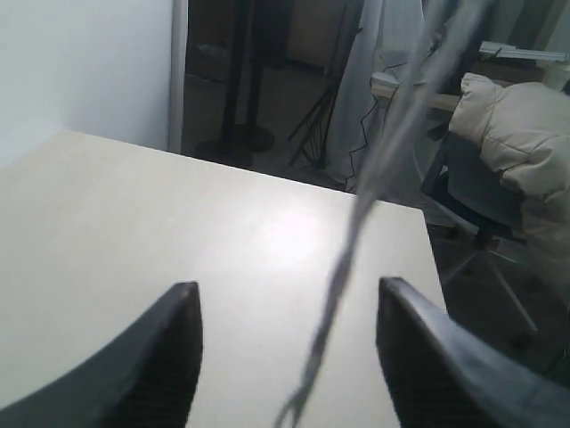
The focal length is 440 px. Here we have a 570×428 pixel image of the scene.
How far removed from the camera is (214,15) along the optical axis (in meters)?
3.068

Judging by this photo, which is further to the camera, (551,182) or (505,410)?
(551,182)

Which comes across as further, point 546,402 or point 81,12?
point 81,12

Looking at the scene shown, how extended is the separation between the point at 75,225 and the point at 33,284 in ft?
0.392

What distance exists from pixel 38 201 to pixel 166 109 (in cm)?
73.8

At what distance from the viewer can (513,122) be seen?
1.195 metres

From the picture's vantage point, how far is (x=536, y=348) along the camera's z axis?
61.37 inches

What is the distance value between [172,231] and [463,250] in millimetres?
1580

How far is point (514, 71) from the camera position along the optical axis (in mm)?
1614

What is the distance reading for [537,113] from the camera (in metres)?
1.199

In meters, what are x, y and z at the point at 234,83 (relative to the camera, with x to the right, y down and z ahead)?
(-0.246, -0.560, 2.229)

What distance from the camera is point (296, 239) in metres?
0.670

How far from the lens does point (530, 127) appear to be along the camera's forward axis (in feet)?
3.843

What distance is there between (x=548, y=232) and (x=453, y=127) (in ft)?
1.322

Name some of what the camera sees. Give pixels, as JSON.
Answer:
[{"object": "blurred cable", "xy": [343, 267]}]

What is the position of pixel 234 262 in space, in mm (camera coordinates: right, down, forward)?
(-67, 95, 602)

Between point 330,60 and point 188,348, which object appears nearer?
point 188,348

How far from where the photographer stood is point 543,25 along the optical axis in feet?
6.884
